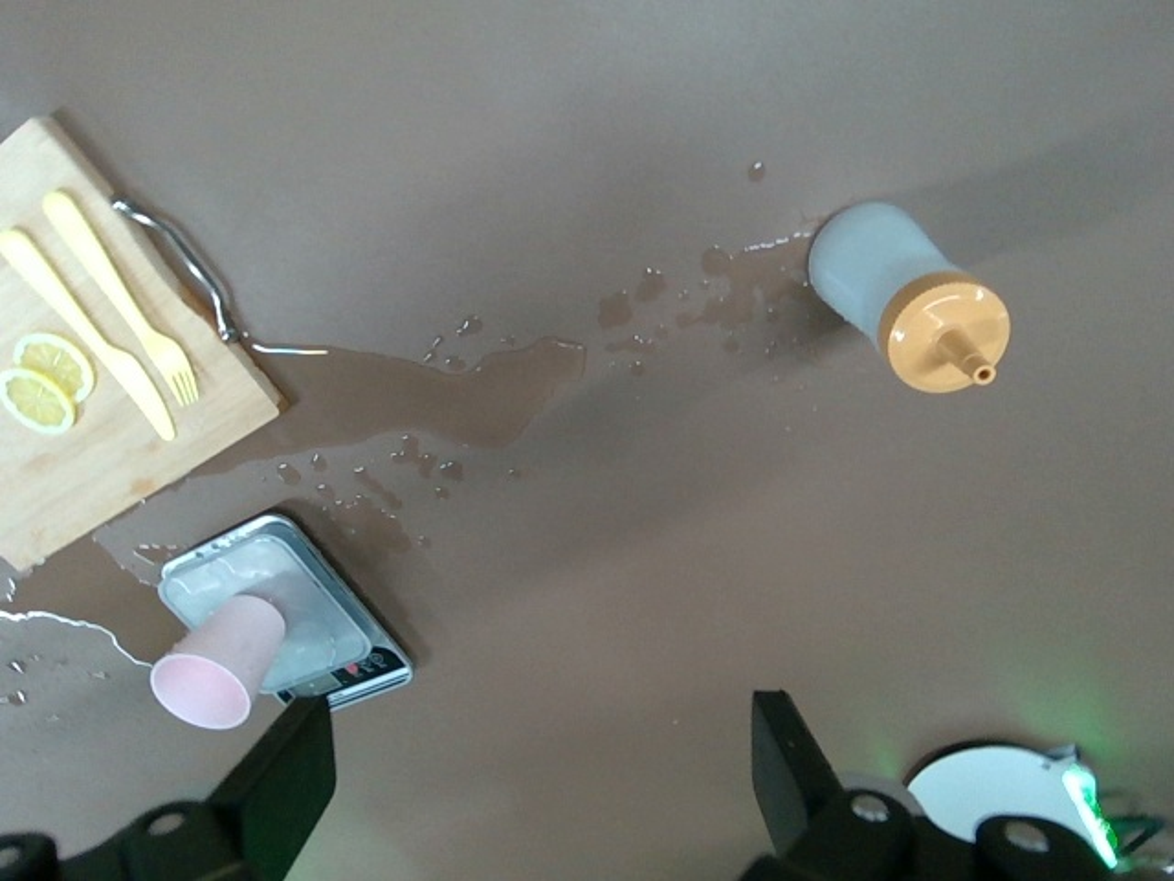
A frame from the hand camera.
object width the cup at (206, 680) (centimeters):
7
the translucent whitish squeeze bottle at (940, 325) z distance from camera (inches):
12
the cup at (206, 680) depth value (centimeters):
52
